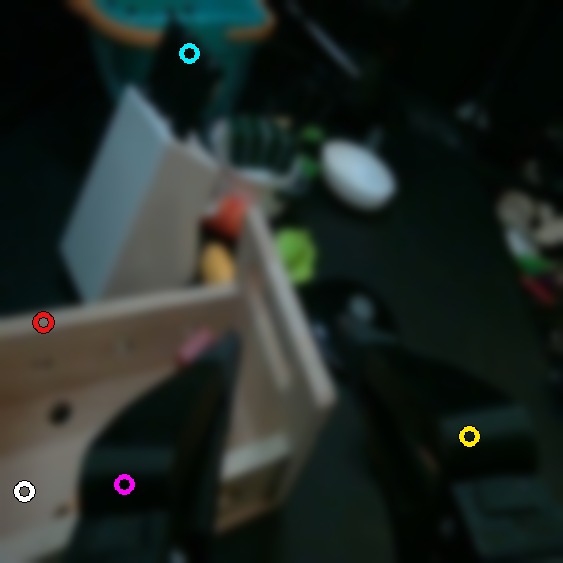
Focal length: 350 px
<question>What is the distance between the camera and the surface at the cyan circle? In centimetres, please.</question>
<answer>26.9 cm</answer>
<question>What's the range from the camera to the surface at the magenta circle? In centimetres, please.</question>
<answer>6.5 cm</answer>
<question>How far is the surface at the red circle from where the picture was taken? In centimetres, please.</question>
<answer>24.5 cm</answer>
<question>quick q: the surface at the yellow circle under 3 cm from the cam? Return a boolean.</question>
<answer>False</answer>
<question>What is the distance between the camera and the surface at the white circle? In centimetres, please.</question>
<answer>25.4 cm</answer>
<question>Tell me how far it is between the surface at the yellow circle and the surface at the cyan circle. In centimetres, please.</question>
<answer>28.0 cm</answer>
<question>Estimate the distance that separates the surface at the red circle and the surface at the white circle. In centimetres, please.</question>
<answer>9.7 cm</answer>
